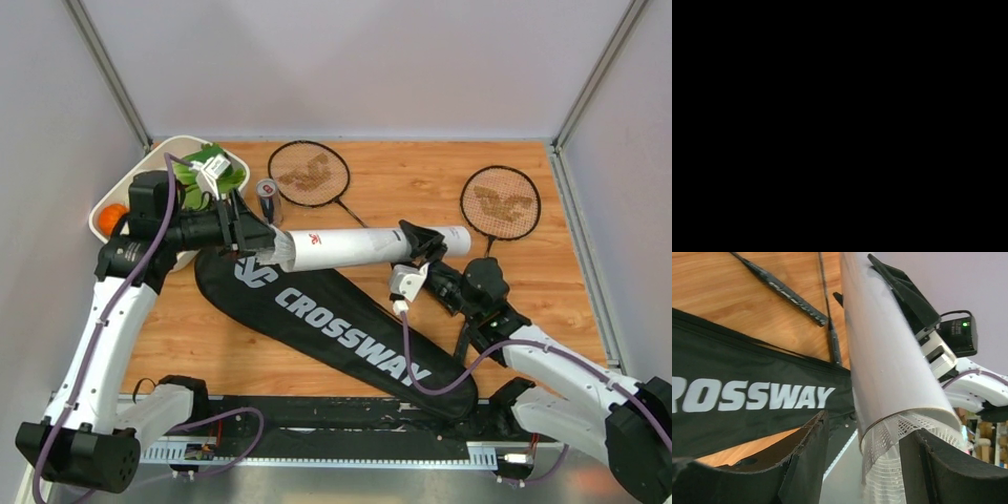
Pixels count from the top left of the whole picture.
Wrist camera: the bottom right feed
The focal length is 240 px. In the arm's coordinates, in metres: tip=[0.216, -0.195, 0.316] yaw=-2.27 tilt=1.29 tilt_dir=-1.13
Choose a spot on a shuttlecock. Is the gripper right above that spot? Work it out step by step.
Shuttlecock: pixel (884, 473)
Going straight down, the gripper lands at: (676, 419)
Gap right in the picture ≈ 0.001 m
Gap up in the picture ≈ -0.034 m
Picture right, in the arm's axes = (cos(yaw), sin(yaw)) = (cos(-2.27), sin(-2.27)) = (-0.644, -0.765)
Picture up, in the arm's axes = (-sin(yaw), cos(yaw)) = (0.765, -0.644)
Move = gap right · picture right + gap up · picture up = 0.001 · (-0.644, -0.765) + (-0.034) · (0.765, -0.644) = (-0.027, 0.021) m
New position = tip + move = (0.216, -0.195) + (-0.027, 0.021) = (0.189, -0.174) m
Distance to move = √((-0.027)² + 0.021²) = 0.034 m
Lined up (within 0.02 m)? 0.034 ≥ 0.02, so no
